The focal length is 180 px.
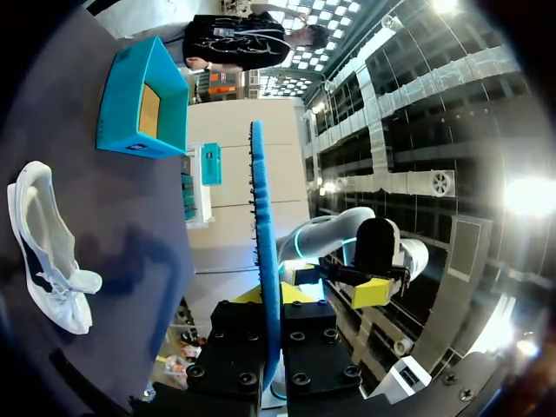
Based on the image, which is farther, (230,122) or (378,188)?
(378,188)

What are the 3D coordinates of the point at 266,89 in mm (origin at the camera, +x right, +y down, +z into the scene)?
(-378, -4685, 5819)

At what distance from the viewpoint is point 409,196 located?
3.411 metres

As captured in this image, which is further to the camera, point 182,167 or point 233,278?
point 233,278

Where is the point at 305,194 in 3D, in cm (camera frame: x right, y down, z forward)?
(37.9, -24.3, 237.0)

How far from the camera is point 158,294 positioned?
527 mm

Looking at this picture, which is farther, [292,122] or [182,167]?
[292,122]

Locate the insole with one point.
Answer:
(263,260)

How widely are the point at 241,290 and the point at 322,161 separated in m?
5.804

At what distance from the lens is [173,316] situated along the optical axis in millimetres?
591

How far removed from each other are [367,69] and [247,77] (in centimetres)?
318.1

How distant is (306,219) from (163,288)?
6.481 ft

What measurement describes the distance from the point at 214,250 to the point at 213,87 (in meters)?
3.437

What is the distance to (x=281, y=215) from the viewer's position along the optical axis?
2.306m

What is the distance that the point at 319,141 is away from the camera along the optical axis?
654.0cm

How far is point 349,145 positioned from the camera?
5.200 metres

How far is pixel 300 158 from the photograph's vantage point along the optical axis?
7.803 ft

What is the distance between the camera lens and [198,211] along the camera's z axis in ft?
5.366
